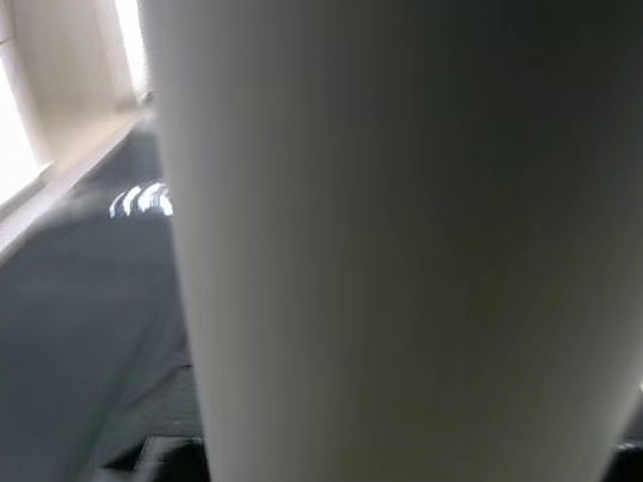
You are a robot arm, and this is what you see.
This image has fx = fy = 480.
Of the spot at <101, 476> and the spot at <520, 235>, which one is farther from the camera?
The spot at <101, 476>
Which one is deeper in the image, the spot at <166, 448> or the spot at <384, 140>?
The spot at <166, 448>
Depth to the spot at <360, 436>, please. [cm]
5.3 cm
